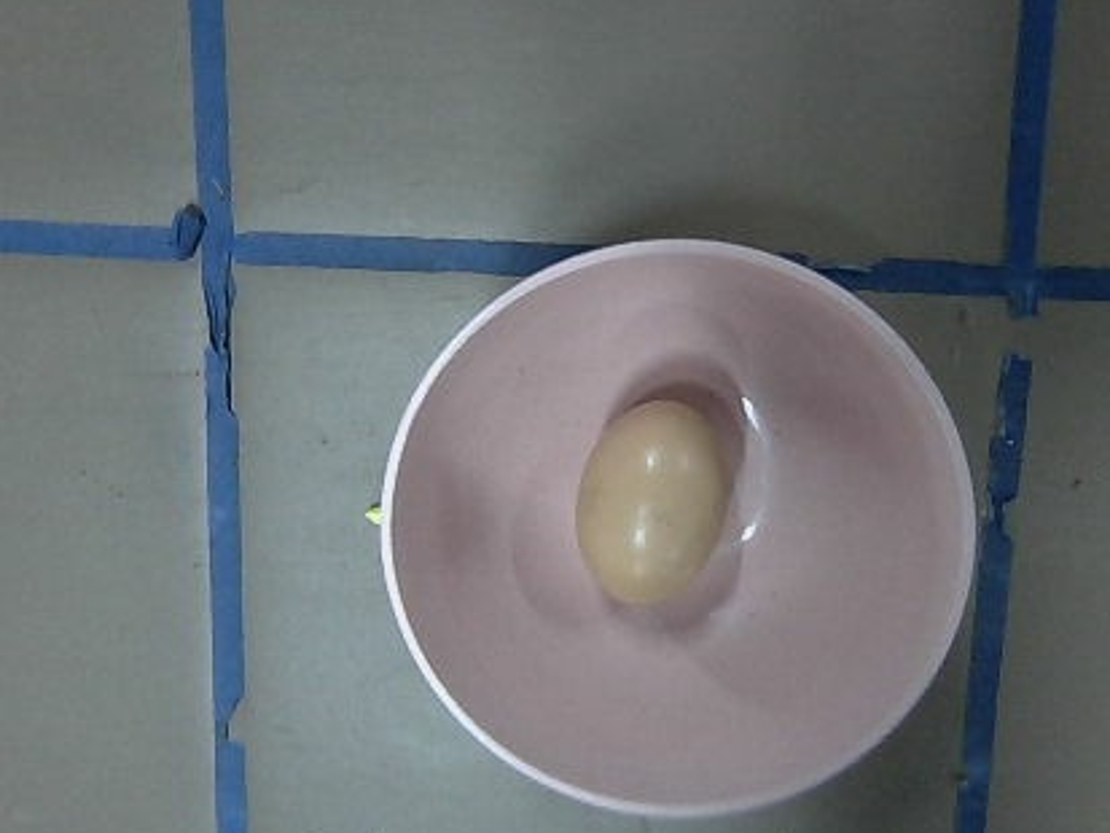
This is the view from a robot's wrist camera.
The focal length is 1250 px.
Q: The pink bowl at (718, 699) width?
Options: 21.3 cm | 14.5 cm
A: 14.5 cm
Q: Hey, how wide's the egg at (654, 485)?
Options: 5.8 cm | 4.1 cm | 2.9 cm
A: 4.1 cm
